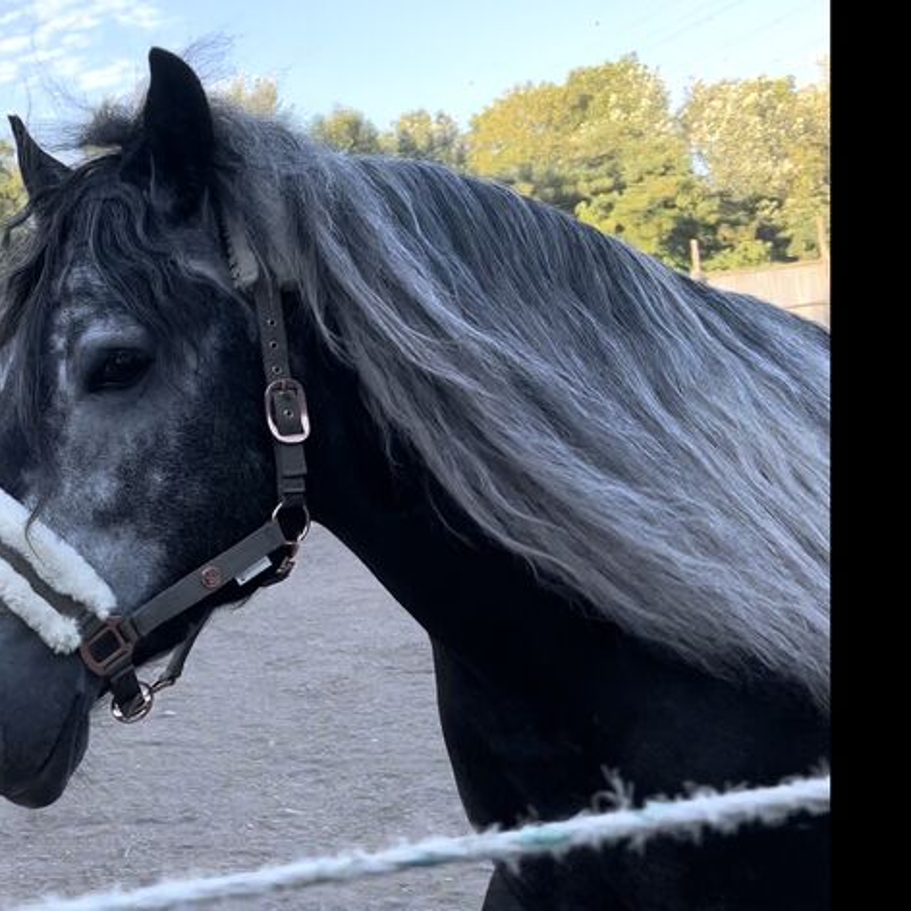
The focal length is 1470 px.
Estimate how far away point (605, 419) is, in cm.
131.8
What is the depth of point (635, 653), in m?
1.300
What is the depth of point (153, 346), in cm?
127.0
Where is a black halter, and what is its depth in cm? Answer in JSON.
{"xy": [253, 549], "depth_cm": 129.7}
